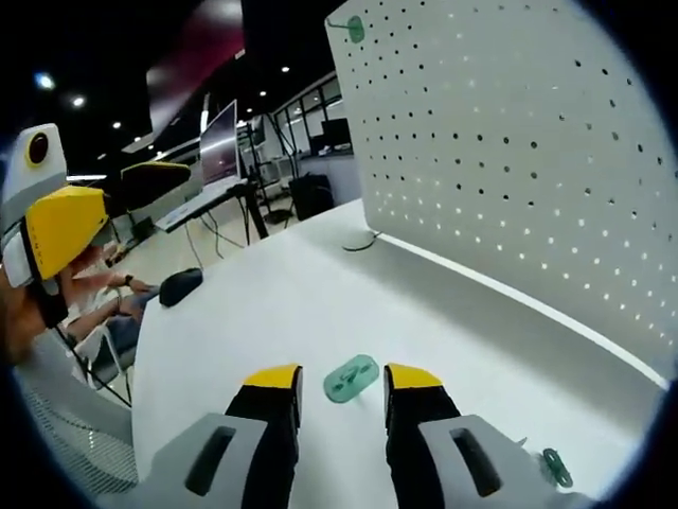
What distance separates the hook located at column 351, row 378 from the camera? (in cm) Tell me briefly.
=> The depth is 15.2 centimeters.
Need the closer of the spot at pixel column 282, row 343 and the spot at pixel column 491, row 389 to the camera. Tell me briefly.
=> It looks like the spot at pixel column 491, row 389 is nearer.
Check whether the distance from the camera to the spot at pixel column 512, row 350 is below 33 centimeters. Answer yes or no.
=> Yes
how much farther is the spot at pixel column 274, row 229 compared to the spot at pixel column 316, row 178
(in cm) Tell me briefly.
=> The gap is 43.9 centimeters.
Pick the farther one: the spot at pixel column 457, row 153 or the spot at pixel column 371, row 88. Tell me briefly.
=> The spot at pixel column 371, row 88 is more distant.
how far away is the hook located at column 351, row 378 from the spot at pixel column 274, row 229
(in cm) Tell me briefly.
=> They're about 281.4 centimeters apart.
